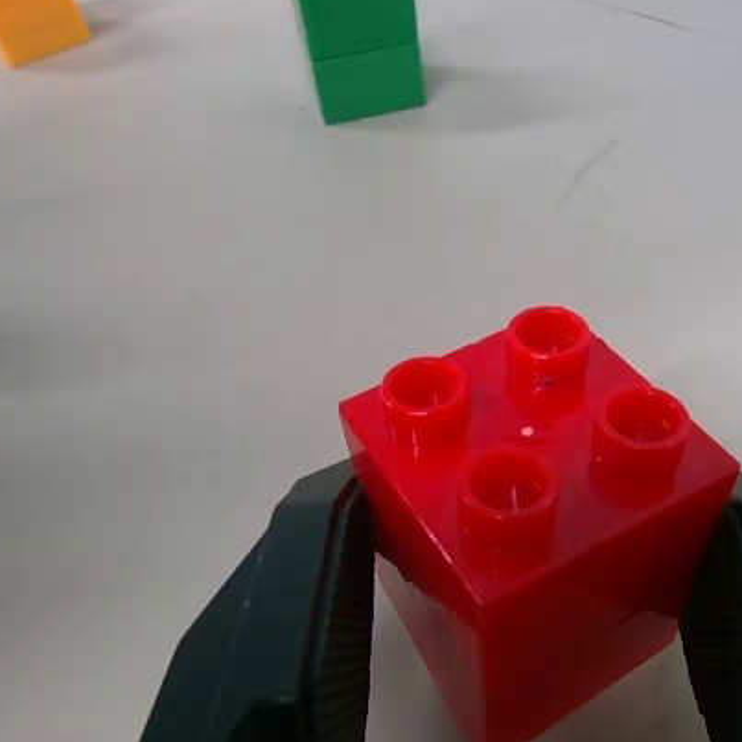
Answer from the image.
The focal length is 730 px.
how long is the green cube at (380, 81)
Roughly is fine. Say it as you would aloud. one inch
